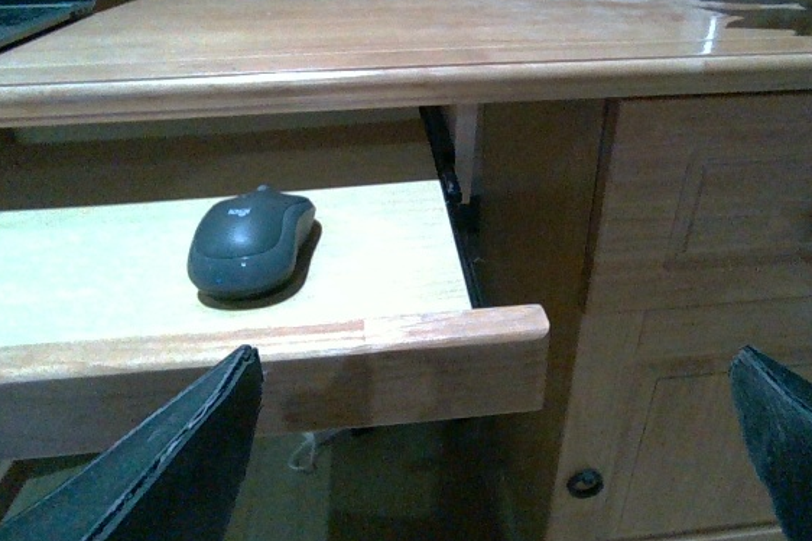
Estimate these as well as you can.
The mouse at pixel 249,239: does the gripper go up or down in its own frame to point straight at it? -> down
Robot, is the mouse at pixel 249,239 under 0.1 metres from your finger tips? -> nope
